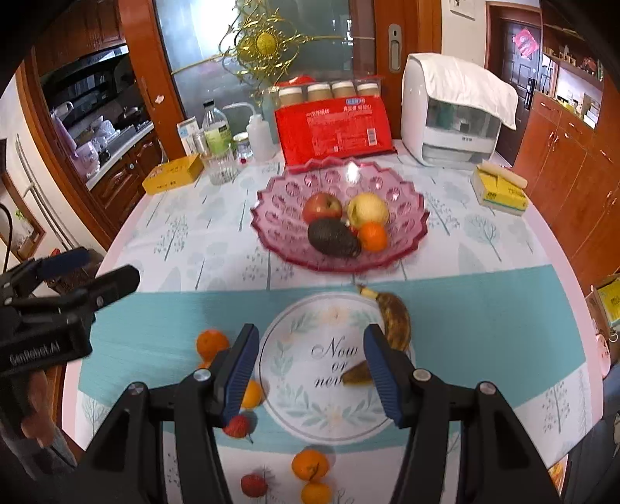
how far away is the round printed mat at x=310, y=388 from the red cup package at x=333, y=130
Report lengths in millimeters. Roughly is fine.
514 millimeters.
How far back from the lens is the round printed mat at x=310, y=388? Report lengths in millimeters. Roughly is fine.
261 millimeters.
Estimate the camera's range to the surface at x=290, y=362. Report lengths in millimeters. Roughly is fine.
283 millimeters.
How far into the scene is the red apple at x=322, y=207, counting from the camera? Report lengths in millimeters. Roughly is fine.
367 millimeters.
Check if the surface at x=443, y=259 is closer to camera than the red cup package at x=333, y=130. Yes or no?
Yes.
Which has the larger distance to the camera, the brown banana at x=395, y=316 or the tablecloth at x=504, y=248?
The tablecloth.
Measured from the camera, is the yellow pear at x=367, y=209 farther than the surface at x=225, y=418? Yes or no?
Yes.
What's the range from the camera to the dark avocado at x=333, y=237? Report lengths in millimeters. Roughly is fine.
329 millimeters.
